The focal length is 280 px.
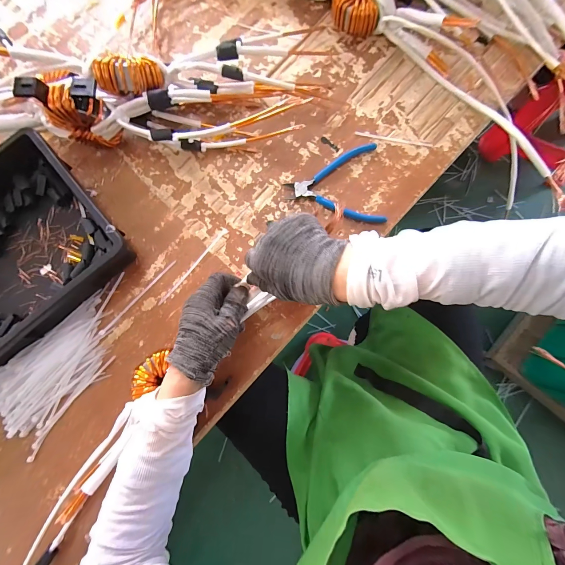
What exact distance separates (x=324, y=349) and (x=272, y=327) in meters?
0.367

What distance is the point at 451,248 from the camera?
8.58 inches

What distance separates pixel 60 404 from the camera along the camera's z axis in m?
0.387

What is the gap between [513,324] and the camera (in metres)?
0.909

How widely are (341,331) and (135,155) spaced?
2.851ft

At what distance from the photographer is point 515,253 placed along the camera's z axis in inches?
7.86

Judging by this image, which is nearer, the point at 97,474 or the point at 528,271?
the point at 528,271

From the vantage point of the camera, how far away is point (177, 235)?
41.9cm

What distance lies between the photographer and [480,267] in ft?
0.674

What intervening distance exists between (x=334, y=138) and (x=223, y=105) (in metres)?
0.187

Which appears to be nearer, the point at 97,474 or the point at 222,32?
the point at 97,474

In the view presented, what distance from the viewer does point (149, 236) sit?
424 mm

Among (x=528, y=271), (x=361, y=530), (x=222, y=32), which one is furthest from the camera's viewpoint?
(x=222, y=32)

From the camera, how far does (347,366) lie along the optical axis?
0.569 m

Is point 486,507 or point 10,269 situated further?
point 10,269

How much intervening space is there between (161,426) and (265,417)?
0.313 meters

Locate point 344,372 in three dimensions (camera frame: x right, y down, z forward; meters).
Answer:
(0.125, 0.181, 0.554)

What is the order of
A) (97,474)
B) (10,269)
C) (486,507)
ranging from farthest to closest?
(10,269) > (97,474) > (486,507)

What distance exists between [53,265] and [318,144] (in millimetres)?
445

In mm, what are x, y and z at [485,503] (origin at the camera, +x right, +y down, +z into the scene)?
(181, 197, 247)

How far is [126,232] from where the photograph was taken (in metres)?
0.427

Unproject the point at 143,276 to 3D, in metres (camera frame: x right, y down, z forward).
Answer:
(-0.207, -0.010, 0.412)

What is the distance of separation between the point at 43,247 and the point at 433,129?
62.0cm
